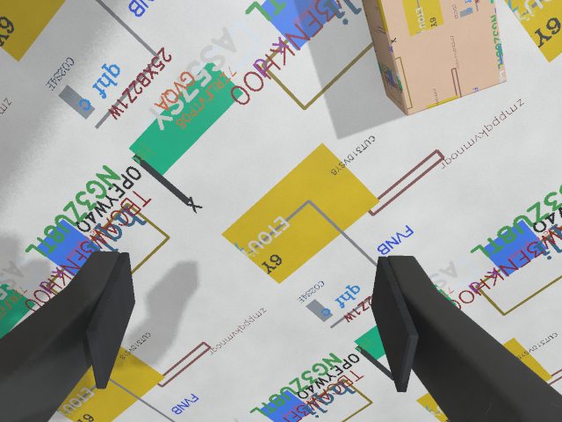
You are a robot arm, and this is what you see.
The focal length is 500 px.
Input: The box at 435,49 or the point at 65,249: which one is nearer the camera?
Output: Between the box at 435,49 and the point at 65,249, the one closer to the camera is the box at 435,49.
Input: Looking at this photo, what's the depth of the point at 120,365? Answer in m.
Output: The distance from the camera to the point at 120,365 is 0.326 metres.
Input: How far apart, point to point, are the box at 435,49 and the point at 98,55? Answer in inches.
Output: From the box at 435,49 to the point at 98,55 it is 6.1 inches.
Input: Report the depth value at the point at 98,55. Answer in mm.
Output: The distance from the camera to the point at 98,55 is 240 millimetres.
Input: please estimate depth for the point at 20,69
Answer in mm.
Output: The point at 20,69 sits 241 millimetres from the camera.
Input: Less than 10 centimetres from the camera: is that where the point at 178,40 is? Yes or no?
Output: no
